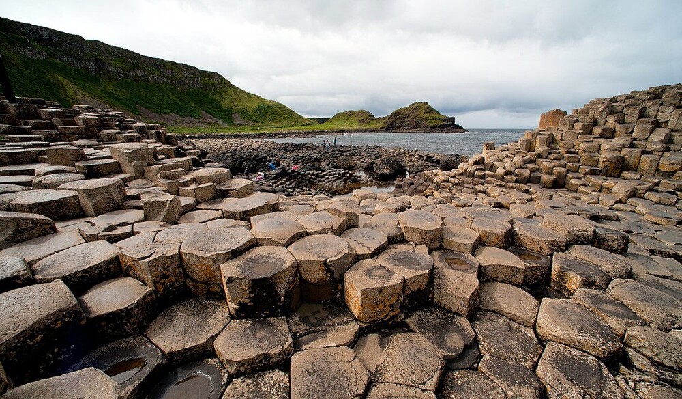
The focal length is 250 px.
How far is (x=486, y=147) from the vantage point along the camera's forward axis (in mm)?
13703

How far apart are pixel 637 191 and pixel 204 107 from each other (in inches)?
3631

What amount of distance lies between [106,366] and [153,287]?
0.74 m

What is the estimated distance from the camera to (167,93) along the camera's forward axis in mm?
72125

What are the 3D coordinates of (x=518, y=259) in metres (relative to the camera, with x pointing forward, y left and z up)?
(3.49, -2.49, -0.85)

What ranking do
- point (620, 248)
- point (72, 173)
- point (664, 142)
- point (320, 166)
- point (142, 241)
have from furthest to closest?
point (320, 166), point (664, 142), point (72, 173), point (620, 248), point (142, 241)

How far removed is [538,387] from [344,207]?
3.14m

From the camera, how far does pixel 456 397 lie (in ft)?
7.07

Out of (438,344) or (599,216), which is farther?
(599,216)

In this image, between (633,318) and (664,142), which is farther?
(664,142)

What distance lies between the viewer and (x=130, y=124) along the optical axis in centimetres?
1116

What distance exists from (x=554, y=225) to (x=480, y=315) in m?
2.32

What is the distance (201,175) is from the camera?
571cm

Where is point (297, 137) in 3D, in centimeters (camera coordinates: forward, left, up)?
(5694, 990, 1412)

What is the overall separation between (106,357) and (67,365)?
0.25 metres

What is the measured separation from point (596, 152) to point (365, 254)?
10.7 m

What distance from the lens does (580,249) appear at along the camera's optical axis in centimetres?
368

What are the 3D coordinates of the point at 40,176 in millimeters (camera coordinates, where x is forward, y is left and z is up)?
(4980, 6010, 457)

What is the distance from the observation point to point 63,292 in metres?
2.17

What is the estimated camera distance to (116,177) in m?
5.50

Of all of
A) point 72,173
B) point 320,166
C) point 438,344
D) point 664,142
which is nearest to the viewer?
point 438,344

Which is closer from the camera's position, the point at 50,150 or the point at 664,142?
the point at 50,150

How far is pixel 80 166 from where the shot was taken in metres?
5.38
